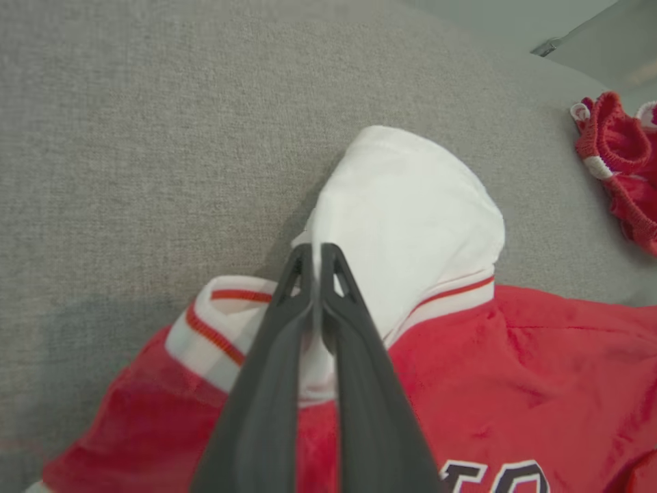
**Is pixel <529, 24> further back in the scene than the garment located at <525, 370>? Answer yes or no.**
yes

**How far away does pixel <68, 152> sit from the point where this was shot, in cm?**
about 10.9 centimetres

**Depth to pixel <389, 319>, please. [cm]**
about 12.1 centimetres

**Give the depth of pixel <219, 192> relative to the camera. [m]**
about 0.132 metres

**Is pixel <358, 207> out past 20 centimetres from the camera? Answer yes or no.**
no

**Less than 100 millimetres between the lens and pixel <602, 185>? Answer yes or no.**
no

